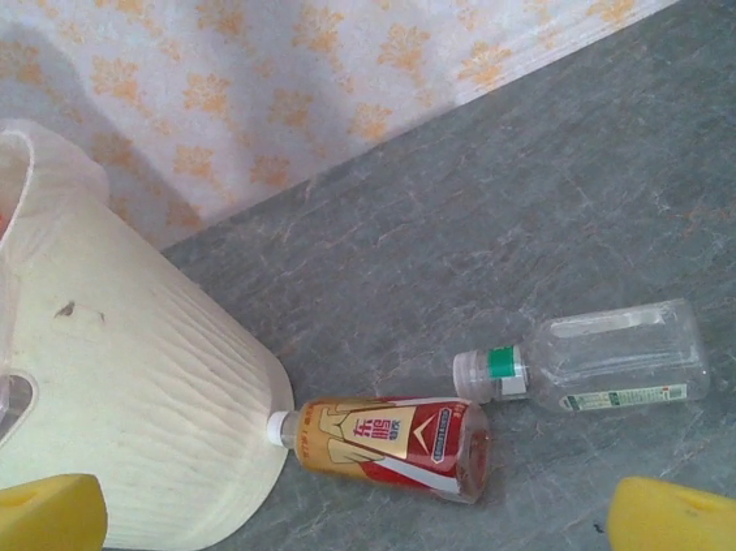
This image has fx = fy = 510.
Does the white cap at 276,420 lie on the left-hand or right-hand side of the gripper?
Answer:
Pretty sure it's left.
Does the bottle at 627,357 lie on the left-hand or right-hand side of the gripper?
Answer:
Pretty sure it's right.
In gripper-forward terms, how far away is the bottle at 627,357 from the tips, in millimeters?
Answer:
210 mm or so.
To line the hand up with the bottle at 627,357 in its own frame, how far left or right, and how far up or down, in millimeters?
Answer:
You'd move 174 mm right and 98 mm down.
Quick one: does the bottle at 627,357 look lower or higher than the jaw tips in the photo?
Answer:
The bottle at 627,357 is higher in the photo.
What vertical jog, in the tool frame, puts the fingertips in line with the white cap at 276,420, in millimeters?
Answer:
It's 207 mm down.
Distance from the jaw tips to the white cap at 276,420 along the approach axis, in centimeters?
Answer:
Something like 28.5 cm.
